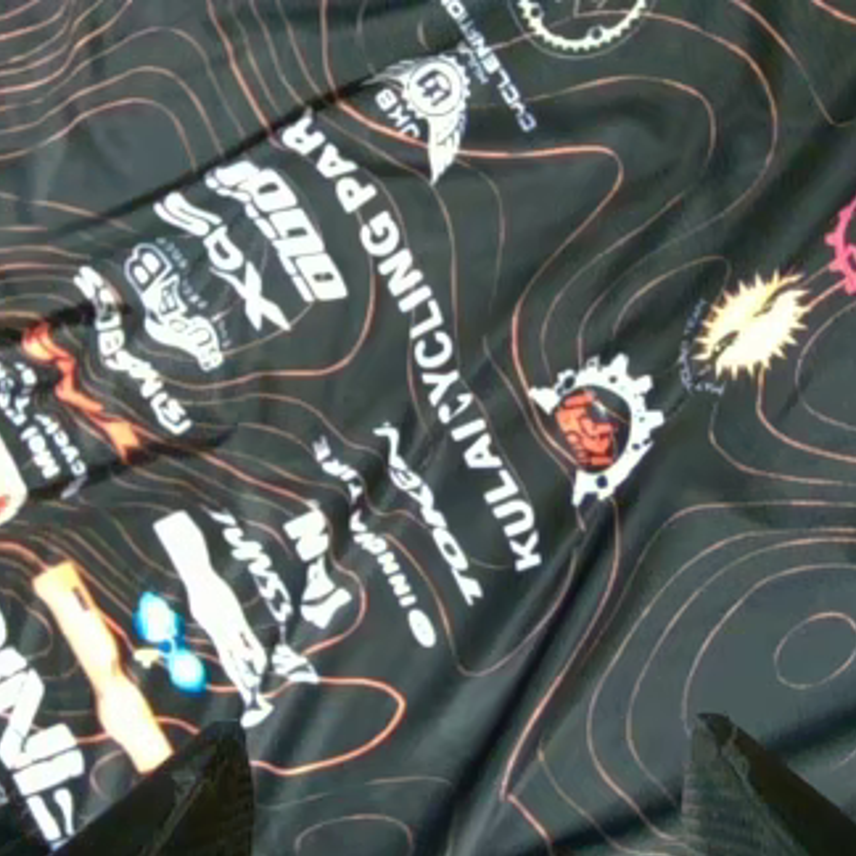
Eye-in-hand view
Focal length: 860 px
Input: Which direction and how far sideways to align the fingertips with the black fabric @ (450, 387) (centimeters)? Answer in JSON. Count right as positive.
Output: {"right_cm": -0.5}
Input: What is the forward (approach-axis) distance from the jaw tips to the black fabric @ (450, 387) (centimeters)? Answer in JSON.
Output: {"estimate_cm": 20.4}
